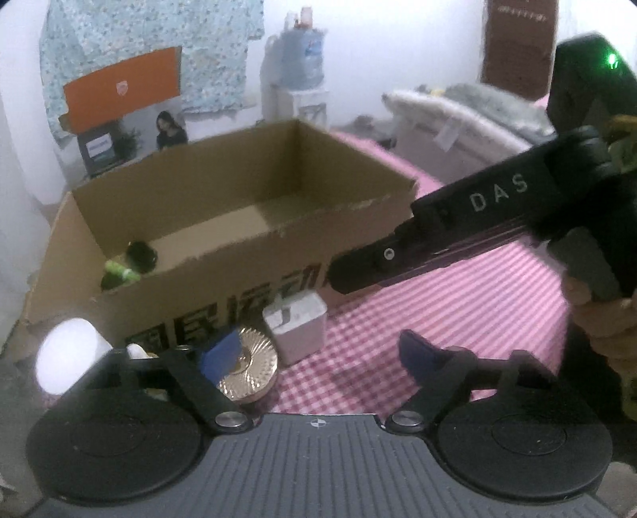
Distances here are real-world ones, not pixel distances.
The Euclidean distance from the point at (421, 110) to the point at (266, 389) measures 71.7 centimeters.
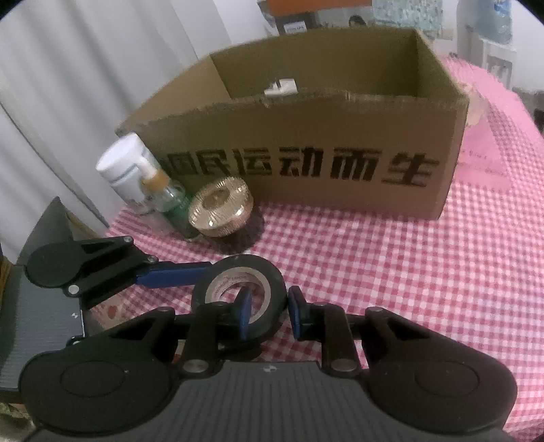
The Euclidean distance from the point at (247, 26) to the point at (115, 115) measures 89.8 centimeters.
